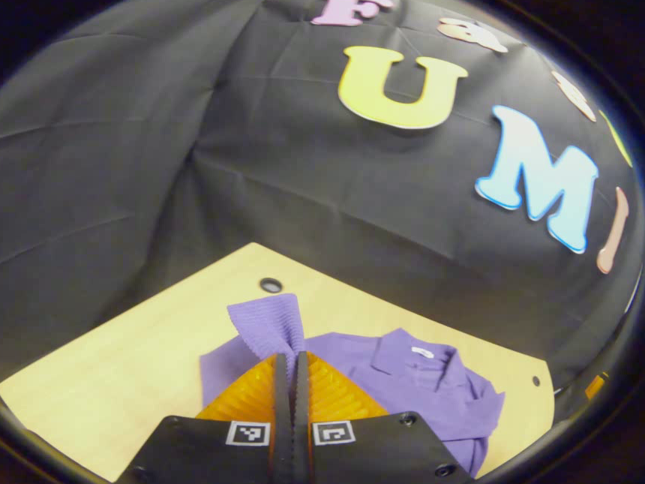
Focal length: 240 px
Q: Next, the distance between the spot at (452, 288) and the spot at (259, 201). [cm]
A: 67.0
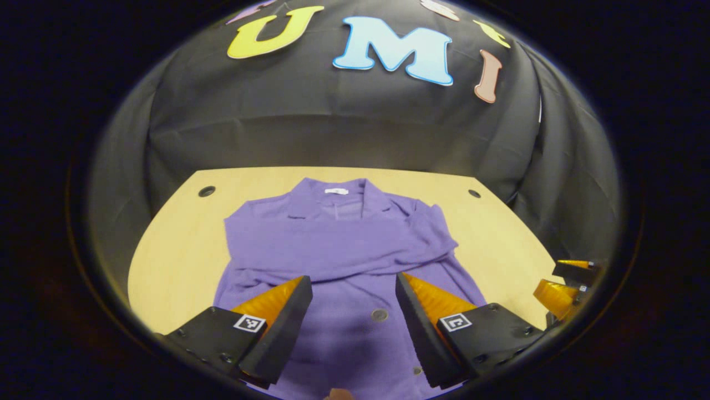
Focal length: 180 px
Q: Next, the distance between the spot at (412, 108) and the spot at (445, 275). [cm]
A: 55.7
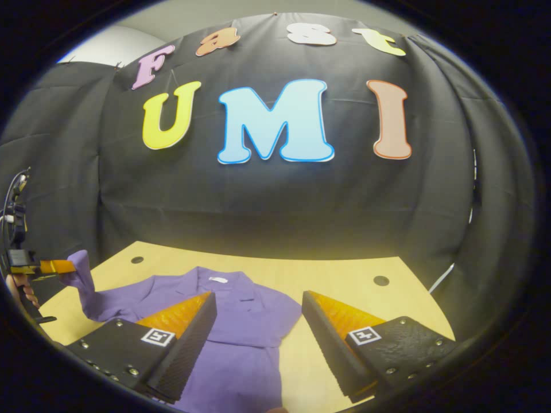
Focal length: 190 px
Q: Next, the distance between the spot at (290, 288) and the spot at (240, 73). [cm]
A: 80.8
